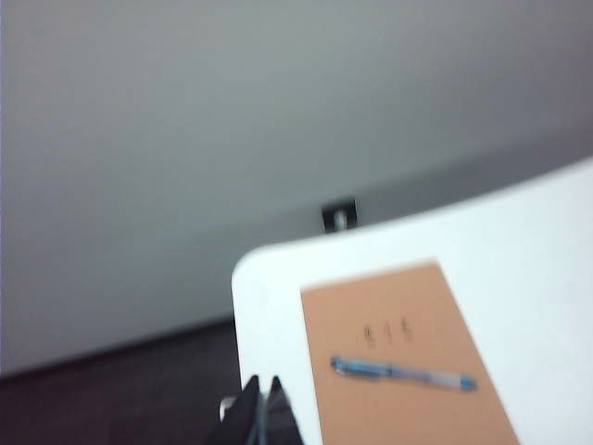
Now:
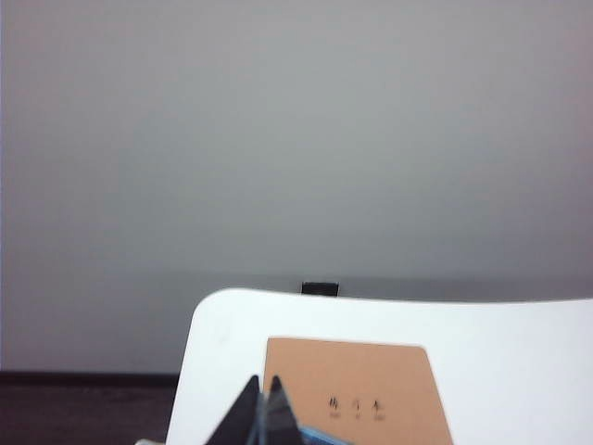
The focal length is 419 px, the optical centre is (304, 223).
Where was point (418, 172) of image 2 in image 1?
[401, 77]
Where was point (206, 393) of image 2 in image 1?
[263, 351]
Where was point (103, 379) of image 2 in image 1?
[175, 334]
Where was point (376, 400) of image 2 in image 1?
[403, 320]
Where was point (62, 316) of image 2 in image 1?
[121, 297]
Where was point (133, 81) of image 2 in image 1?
[99, 77]
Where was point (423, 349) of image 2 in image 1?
[436, 260]
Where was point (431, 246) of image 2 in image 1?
[432, 142]
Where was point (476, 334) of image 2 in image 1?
[482, 234]
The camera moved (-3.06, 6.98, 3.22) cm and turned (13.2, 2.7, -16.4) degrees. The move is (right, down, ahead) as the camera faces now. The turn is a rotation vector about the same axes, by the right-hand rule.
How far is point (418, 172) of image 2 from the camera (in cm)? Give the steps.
Same point in image 1: (401, 77)
Lens distortion: small
With the camera's turn undone = (401, 77) rotated by (-13.2, -2.7, 16.4) degrees = (399, 207)
Shift in y = 207 - 172 = 35 px
Pixels from centre = 207 - 223 = -16 px
Depth = (focal length * move down - pixels from centre * move ahead) / shift = (419 * 6.98 - (-16) * 3.22) / 35 = (2924.62 - (-51.52)) / 35 = 2976.14 / 35 = 85.0 cm
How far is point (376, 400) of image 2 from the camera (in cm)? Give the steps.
Same point in image 1: (403, 320)
Lens distortion: small
With the camera's turn undone = (403, 320) rotated by (-13.2, -2.7, 16.4) degrees = (342, 451)
Shift in y = 451 - 400 = 51 px
Pixels from centre = 451 - 223 = 228 px
Depth = (focal length * move down - pixels from centre * move ahead) / shift = (419 * 6.98 - 228 * 3.22) / 51 = (2924.62 - 734.16) / 51 = 2190.46 / 51 = 43.0 cm
